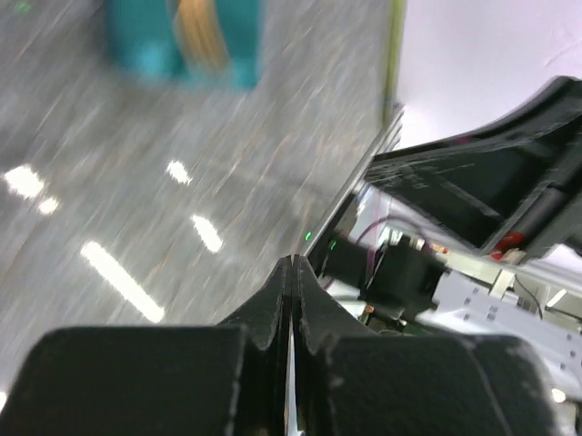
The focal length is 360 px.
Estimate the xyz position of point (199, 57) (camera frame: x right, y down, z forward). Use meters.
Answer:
(-0.046, -0.078, 0.170)

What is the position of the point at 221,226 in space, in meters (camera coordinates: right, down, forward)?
(-0.056, 0.005, 0.267)

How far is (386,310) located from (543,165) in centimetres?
27.2

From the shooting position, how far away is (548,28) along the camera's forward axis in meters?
0.431

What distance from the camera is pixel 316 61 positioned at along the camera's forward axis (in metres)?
0.309

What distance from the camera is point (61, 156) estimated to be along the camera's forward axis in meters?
0.147

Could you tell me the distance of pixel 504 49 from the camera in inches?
18.55

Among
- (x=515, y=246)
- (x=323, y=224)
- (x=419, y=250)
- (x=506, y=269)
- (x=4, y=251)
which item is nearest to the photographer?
(x=4, y=251)

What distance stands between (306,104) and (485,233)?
0.619 feet

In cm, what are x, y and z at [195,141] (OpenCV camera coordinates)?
(-6.1, -4.7, 21.3)

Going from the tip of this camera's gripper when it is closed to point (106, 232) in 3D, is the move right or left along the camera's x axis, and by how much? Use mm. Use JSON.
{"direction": "left", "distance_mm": 94}

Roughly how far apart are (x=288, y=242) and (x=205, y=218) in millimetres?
154

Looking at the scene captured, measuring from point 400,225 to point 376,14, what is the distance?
475 mm

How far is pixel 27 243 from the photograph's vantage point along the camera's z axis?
14.7 centimetres

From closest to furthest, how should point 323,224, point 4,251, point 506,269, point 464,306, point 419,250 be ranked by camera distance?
point 4,251 < point 464,306 < point 419,250 < point 323,224 < point 506,269

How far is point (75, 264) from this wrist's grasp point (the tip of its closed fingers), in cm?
10.7

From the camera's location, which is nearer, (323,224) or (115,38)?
(115,38)

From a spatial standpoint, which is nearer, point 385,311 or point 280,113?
point 280,113

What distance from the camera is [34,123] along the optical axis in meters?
0.135

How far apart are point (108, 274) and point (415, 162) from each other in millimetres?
182

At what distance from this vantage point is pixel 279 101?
27.9cm

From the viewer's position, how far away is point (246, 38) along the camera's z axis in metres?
0.191

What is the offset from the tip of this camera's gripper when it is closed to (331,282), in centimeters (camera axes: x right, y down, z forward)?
(4.9, 6.6, 33.0)

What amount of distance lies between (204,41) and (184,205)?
9.7 centimetres

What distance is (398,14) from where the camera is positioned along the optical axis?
1.494 feet

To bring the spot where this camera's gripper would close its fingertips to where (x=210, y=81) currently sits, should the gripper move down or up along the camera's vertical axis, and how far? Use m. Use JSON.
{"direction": "up", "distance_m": 0.088}

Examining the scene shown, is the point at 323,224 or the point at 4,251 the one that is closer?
the point at 4,251
